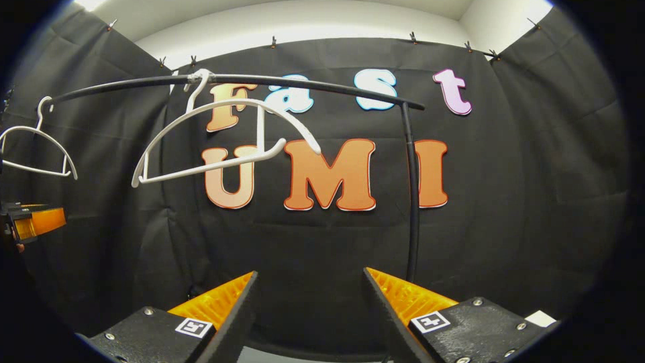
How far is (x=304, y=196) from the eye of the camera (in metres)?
0.875

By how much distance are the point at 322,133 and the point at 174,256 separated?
113.0 cm

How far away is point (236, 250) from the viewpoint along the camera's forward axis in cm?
93.3

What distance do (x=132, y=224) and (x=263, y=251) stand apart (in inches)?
29.10

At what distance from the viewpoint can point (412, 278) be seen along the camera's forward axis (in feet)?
1.209

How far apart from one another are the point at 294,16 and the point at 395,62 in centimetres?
93.2

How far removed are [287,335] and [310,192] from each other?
0.907m

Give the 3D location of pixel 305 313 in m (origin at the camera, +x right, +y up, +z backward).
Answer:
(-0.069, -0.729, -0.865)

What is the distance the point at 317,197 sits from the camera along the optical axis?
86.6 centimetres

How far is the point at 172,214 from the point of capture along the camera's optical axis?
3.226 feet

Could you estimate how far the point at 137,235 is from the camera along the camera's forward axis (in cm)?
78.9

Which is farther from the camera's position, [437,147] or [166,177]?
[437,147]

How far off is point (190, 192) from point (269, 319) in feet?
2.919

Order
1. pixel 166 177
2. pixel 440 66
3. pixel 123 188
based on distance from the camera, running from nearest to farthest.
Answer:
pixel 166 177, pixel 123 188, pixel 440 66

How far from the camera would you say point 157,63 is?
96.2cm

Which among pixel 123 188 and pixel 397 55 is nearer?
pixel 123 188

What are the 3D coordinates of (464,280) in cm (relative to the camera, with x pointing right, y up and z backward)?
(68.7, -54.2, -75.8)

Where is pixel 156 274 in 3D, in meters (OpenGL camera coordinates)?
(-0.906, -0.611, -0.819)

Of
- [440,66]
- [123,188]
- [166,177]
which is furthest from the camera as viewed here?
[440,66]

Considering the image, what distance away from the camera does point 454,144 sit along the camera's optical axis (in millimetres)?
831

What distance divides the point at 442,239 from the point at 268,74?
1276 millimetres

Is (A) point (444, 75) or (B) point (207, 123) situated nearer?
(A) point (444, 75)

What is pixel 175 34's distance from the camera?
4.315 ft
